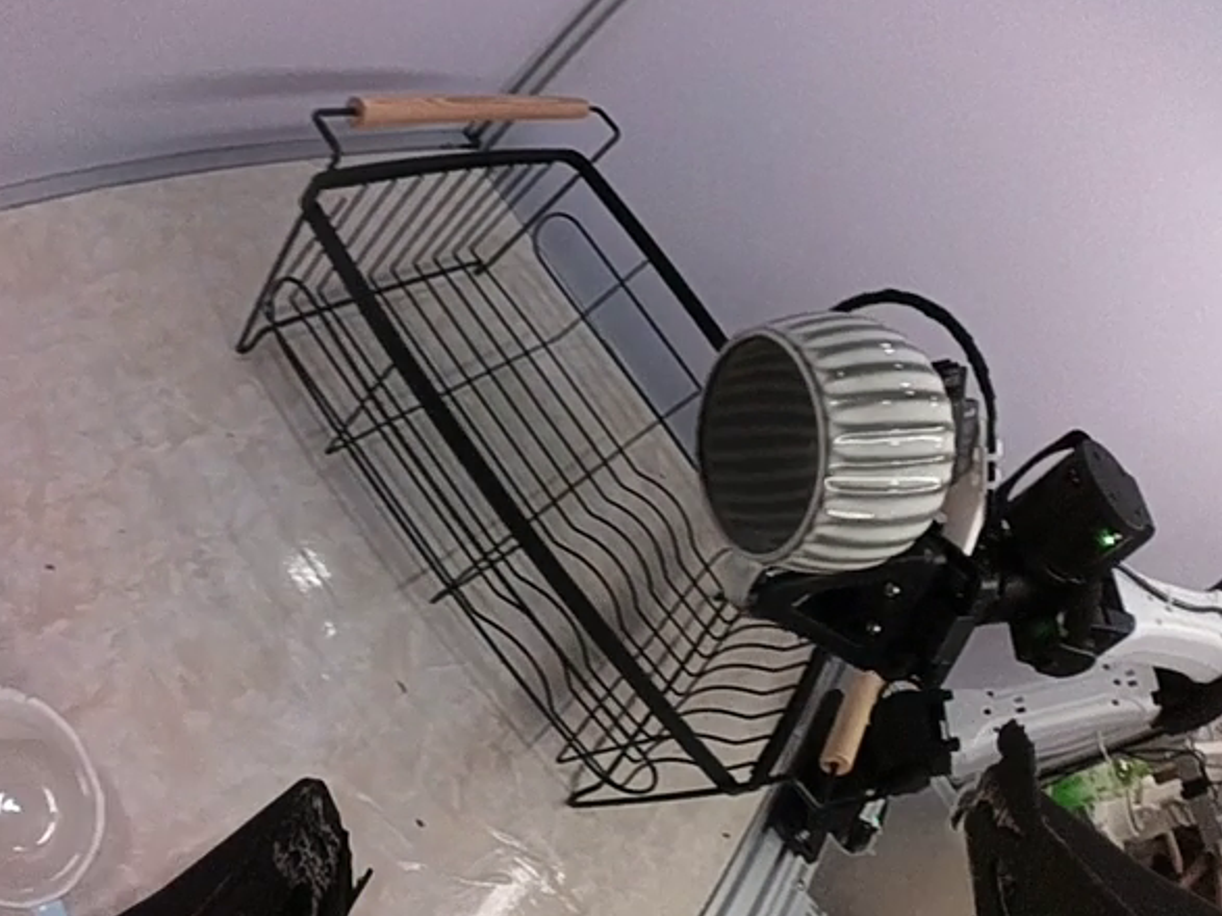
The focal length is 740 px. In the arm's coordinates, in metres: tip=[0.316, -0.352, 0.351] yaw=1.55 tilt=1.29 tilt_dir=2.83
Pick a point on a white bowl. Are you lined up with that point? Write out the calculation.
White bowl: pixel (38, 783)
Spot straight below the gripper: (176, 879)
Offset right in the picture: about -0.082 m
Offset up in the picture: about 0.023 m
Picture right, in the arm's axes = (cos(yaw), sin(yaw)) = (cos(1.55), sin(1.55)) = (0.021, 1.000)
Picture up, in the arm's axes = (-sin(yaw), cos(yaw)) = (-1.000, 0.021)
Move = offset right * picture right + offset up * picture up = -0.082 * (0.021, 1.000) + 0.023 * (-1.000, 0.021) = (-0.025, -0.082) m
Target = tip + move = (0.316, -0.352) + (-0.025, -0.082) = (0.291, -0.434) m
Length of the move = sqrt((-0.025)^2 + (-0.082)^2) = 0.086 m
Lined up (within 0.02 m)? 0.086 >= 0.02, so no
